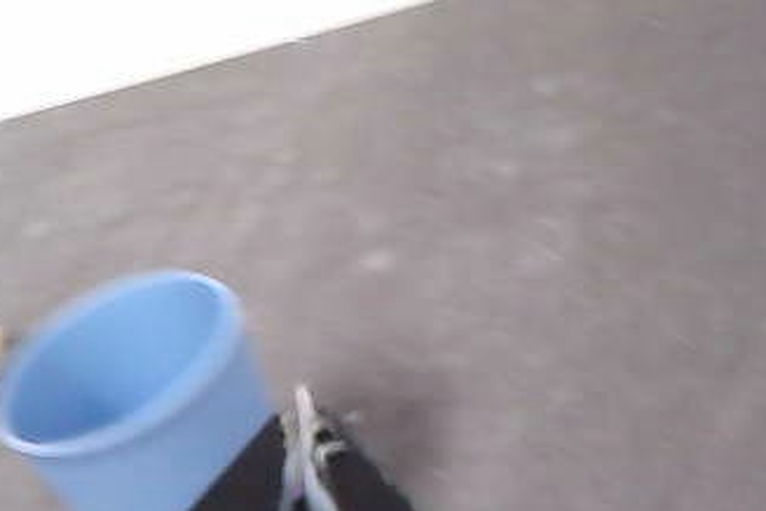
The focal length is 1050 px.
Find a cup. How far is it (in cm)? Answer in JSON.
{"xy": [108, 399], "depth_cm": 36.7}
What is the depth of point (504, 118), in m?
0.58
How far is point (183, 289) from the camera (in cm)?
34.8
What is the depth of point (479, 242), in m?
0.49
